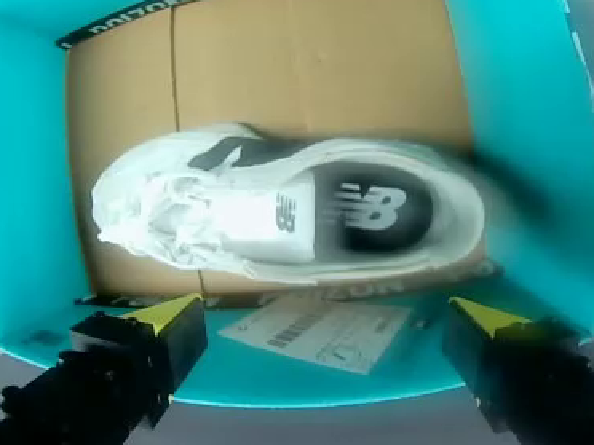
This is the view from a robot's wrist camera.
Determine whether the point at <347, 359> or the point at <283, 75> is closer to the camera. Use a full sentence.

In this photo, of the point at <347, 359> and the point at <283, 75>, the one closer to the camera is the point at <347, 359>.

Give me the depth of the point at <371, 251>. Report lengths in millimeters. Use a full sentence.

The distance from the camera to the point at <371, 251> is 221 millimeters.

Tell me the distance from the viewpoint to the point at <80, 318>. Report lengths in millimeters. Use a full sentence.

The distance from the camera to the point at <80, 318> is 259 millimeters.

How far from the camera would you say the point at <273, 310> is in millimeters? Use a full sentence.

The range from the camera to the point at <273, 310> is 245 millimeters.

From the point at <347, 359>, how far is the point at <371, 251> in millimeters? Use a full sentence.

A string stretched from the point at <347, 359> to the point at <371, 251> would measure 79 millimeters.

